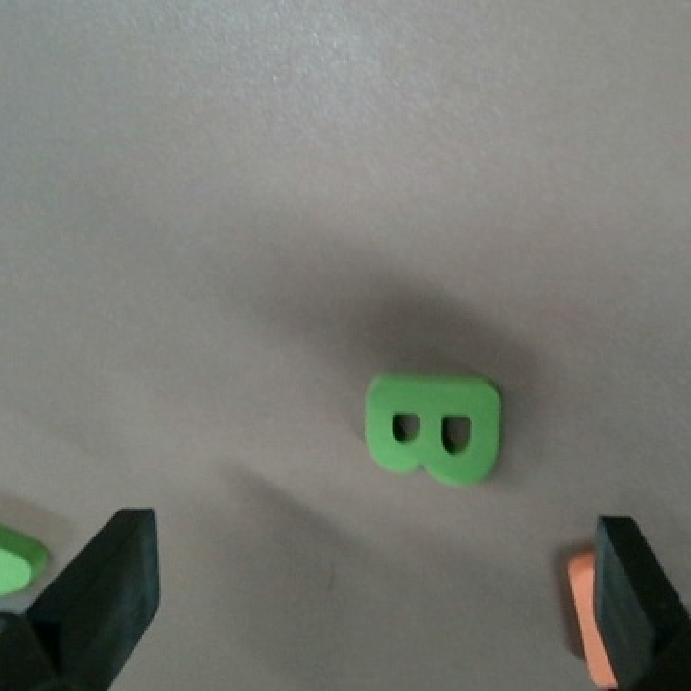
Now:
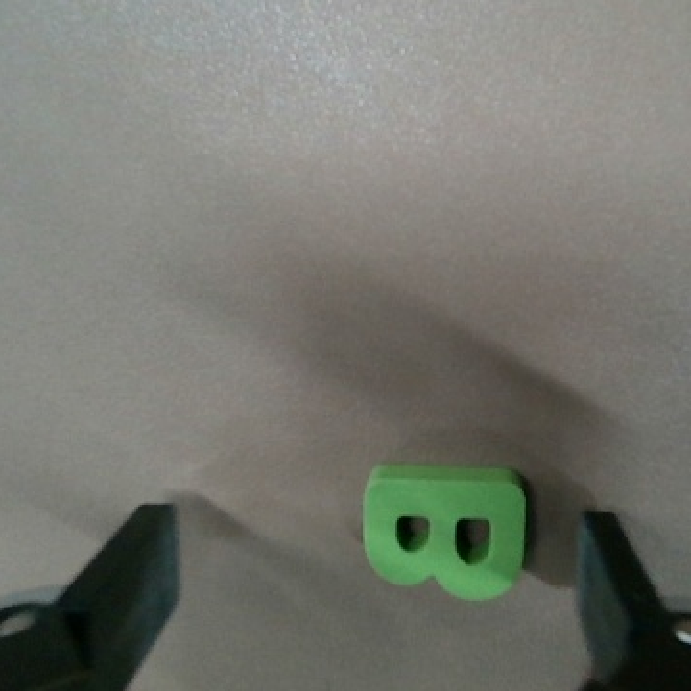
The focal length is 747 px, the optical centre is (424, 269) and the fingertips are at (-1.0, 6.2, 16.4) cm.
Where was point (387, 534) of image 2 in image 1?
[385, 428]
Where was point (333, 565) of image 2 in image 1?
[337, 457]
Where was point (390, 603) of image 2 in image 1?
[387, 488]
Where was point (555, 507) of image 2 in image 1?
[527, 412]
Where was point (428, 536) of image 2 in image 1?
[419, 430]
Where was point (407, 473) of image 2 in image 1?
[403, 378]
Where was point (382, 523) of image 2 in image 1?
[381, 419]
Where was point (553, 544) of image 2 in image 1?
[524, 440]
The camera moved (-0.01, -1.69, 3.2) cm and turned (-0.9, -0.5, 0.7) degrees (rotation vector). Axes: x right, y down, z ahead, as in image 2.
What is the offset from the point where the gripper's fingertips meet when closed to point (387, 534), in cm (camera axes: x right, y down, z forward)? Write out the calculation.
In image 1: (385, 428)
Lens distortion: small
With the camera's turn undone = (385, 428) rotated by (0.9, 0.5, -0.7) degrees = (394, 416)
Shift in y = 416 − 534 = -118 px
Pixels from centre = 416 − 269 = 147 px
Depth = (focal length × move down − pixels from centre × move ahead) ÷ shift = (747 × (-1.69) − 147 × 3.2) ÷ (-118) = (-1262.43 − 470.4) ÷ (-118) = -1732.83 ÷ (-118) = 14.7 cm
Right of the camera = (x − centre x) × depth ÷ focal length = (387 − 424) × 14.7 ÷ 747 = -0.7 cm
Down from the camera = (y − centre y) × depth ÷ focal length = (534 − 269) × 14.7 ÷ 747 = 5.2 cm
From the fingertips = (right, down, depth) − fingertips = (-0.7, 5.2, 14.7) − (-1.0, 6.2, 16.4) = (0.3, -1.0, -1.7) cm
Between the fingers? maybe
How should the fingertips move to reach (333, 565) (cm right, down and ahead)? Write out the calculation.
In image 1: (337, 457)
Lens distortion: small
With the camera's turn undone = (337, 457) rotated by (0.9, 0.5, -0.7) degrees = (346, 445)
Shift in y = 445 − 565 = -120 px
Pixels from centre = 445 − 269 = 176 px
Depth = (focal length × move down − pixels from centre × move ahead) ÷ shift = (747 × (-1.69) − 176 × 3.2) ÷ (-120) = (-1262.43 − 563.2) ÷ (-120) = -1825.63 ÷ (-120) = 15.2 cm
Right of the camera = (x − centre x) × depth ÷ focal length = (333 − 424) × 15.2 ÷ 747 = -1.9 cm
Down from the camera = (y − centre y) × depth ÷ focal length = (565 − 269) × 15.2 ÷ 747 = 6.0 cm
From the fingertips = (right, down, depth) − fingertips = (-1.9, 6.0, 15.2) − (-1.0, 6.2, 16.4) = (-0.9, -0.2, -1.2) cm
Between the fingers? yes
